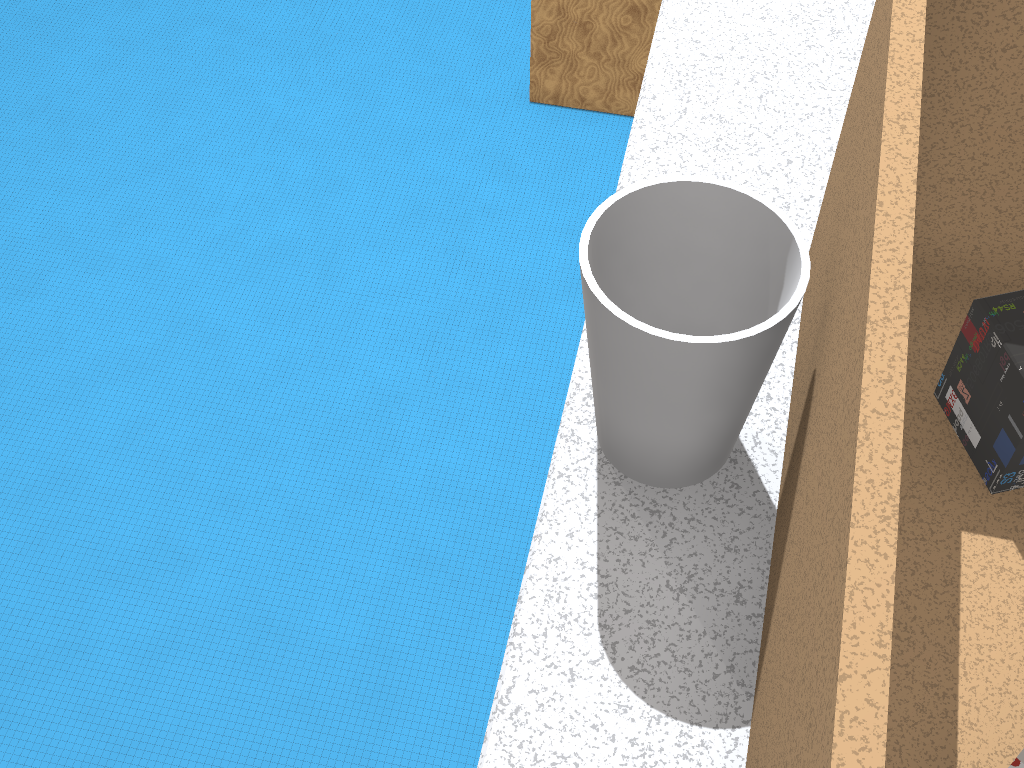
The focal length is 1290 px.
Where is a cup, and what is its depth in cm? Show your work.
Position in the image: (687, 286)
Edge pixels: (604, 454), (730, 182)
Size in the image = √((730 - 604)² + (454 - 182)²) = 300 px
True size ≈ 11.5 cm
Depth = focal length · true size / size in the image = 1290 · 11.5 / 300 = 49.5 cm
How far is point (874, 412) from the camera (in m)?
0.309
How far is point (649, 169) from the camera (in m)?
0.608
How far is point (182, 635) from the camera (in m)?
1.469
